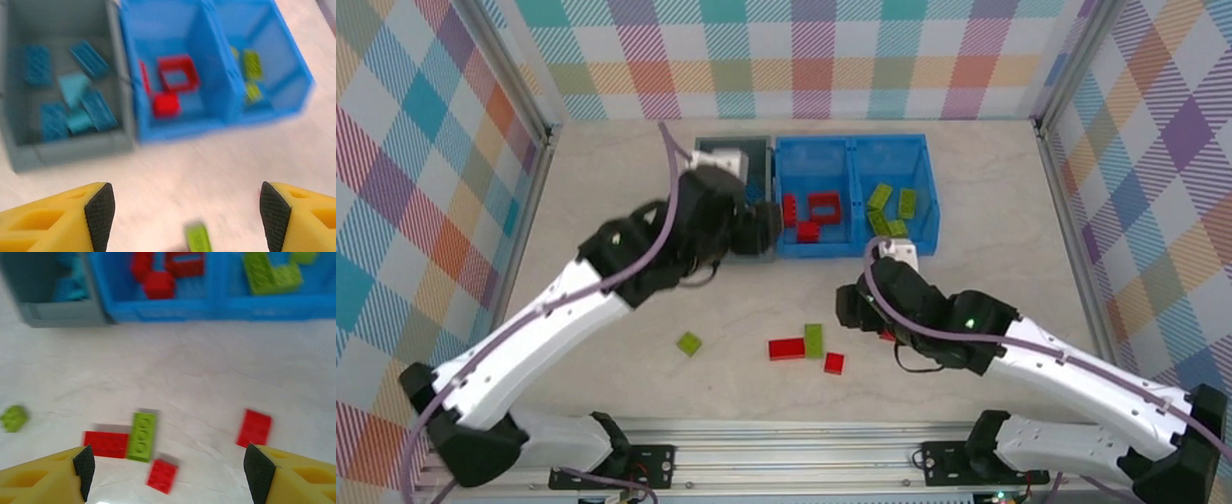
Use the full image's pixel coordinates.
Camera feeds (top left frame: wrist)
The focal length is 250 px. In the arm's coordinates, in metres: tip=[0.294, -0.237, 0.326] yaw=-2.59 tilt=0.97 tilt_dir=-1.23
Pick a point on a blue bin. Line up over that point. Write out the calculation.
Blue bin: at (194, 130)
Going straight down, the gripper lands at: (125, 222)
Offset right in the picture: about 0.089 m
Offset up in the picture: about 0.129 m
Picture right, in the arm's axes = (cos(yaw), sin(yaw)) = (cos(-2.59), sin(-2.59)) = (-0.852, -0.524)
Picture up, in the arm's axes = (-sin(yaw), cos(yaw)) = (0.524, -0.852)
Move = offset right * picture right + offset up * picture up = 0.089 * (-0.852, -0.524) + 0.129 * (0.524, -0.852) = (-0.008, -0.157) m
Goal = tip + move = (0.294, -0.237) + (-0.008, -0.157) = (0.286, -0.394) m
Length of the move = sqrt((-0.008)^2 + (-0.157)^2) = 0.157 m
Lined up already (within 0.02 m)? 0.157 >= 0.02, so no
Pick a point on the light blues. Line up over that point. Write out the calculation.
Light blues: at (77, 86)
Going straight down, the gripper lands at: (125, 222)
Offset right in the picture: about -0.096 m
Offset up in the picture: about 0.189 m
Picture right, in the arm's axes = (cos(yaw), sin(yaw)) = (cos(-2.59), sin(-2.59)) = (-0.852, -0.524)
Picture up, in the arm's axes = (-sin(yaw), cos(yaw)) = (0.524, -0.852)
Move = offset right * picture right + offset up * picture up = -0.096 * (-0.852, -0.524) + 0.189 * (0.524, -0.852) = (0.181, -0.111) m
Goal = tip + move = (0.294, -0.237) + (0.181, -0.111) = (0.475, -0.348) m
Length of the move = sqrt(0.181^2 + (-0.111)^2) = 0.212 m
Lined up already (within 0.02 m)? 0.212 >= 0.02, so no
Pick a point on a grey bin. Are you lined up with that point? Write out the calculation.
Grey bin: at (59, 148)
Going straight down, the gripper lands at: (125, 222)
Offset right in the picture: about -0.098 m
Offset up in the picture: about 0.084 m
Picture right, in the arm's axes = (cos(yaw), sin(yaw)) = (cos(-2.59), sin(-2.59)) = (-0.852, -0.524)
Picture up, in the arm's axes = (-sin(yaw), cos(yaw)) = (0.524, -0.852)
Move = offset right * picture right + offset up * picture up = -0.098 * (-0.852, -0.524) + 0.084 * (0.524, -0.852) = (0.128, -0.020) m
Goal = tip + move = (0.294, -0.237) + (0.128, -0.020) = (0.422, -0.257) m
Length of the move = sqrt(0.128^2 + (-0.020)^2) = 0.130 m
Lined up (within 0.02 m)? 0.130 >= 0.02, so no
